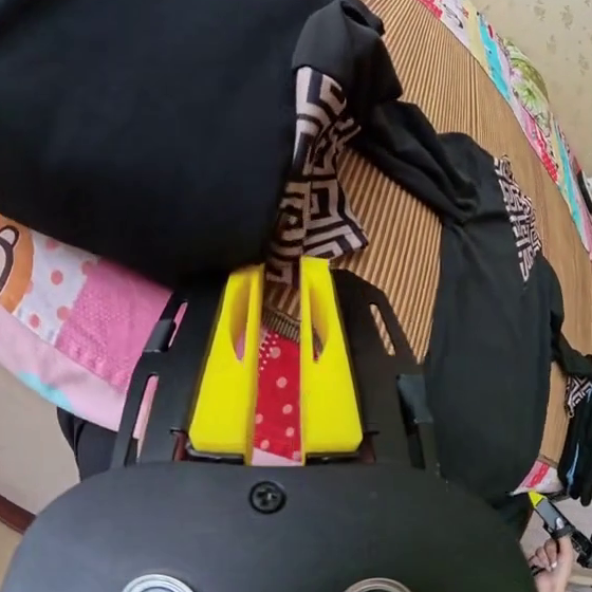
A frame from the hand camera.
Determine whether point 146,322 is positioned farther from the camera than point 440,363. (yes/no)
no
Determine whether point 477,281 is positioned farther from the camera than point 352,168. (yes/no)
yes
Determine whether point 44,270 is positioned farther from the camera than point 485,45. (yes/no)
no
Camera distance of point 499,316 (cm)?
39.7 cm
